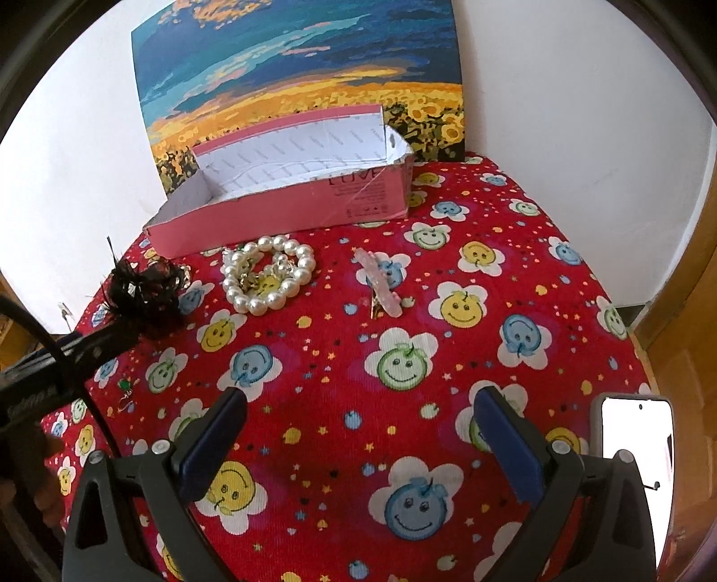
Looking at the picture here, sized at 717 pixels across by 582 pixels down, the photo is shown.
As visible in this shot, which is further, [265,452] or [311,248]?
[311,248]

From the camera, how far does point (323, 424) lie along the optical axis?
0.407 feet

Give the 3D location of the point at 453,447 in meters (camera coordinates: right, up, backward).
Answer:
(0.042, -0.062, -0.108)

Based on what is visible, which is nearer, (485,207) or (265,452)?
(265,452)

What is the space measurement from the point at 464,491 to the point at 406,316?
0.340 feet

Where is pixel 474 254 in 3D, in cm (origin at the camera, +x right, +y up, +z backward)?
(8.7, 4.2, -19.2)

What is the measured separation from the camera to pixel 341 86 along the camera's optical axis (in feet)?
0.886

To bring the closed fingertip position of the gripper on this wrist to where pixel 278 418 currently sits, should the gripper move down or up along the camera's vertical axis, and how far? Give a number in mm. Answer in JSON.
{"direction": "down", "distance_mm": 19}

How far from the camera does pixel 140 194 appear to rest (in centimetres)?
41.0

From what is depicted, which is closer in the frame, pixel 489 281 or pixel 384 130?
pixel 489 281

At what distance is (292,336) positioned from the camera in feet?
0.538

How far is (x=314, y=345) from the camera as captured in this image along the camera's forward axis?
15.8cm

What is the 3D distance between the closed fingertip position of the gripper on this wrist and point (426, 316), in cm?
6.1

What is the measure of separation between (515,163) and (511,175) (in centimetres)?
2.5

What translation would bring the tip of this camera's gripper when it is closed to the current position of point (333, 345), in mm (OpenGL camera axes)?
(-16, 16, -27)

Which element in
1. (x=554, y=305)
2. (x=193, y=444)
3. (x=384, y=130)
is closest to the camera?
(x=193, y=444)

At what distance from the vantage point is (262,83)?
260 mm

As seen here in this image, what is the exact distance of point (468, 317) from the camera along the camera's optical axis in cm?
15.6

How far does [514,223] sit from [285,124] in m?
0.296

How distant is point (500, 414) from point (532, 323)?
8.8 cm

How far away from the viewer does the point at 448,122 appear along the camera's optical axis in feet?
0.970

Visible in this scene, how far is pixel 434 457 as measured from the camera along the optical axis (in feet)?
0.348

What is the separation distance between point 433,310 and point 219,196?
14.44 inches

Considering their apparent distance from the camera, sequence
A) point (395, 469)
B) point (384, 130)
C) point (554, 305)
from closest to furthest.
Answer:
point (395, 469) → point (554, 305) → point (384, 130)

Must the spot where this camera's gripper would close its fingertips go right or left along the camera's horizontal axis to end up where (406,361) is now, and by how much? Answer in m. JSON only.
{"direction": "right", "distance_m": 0.024}

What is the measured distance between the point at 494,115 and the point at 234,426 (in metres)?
0.488

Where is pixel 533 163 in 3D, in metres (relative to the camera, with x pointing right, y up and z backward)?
(0.302, 0.255, -0.355)
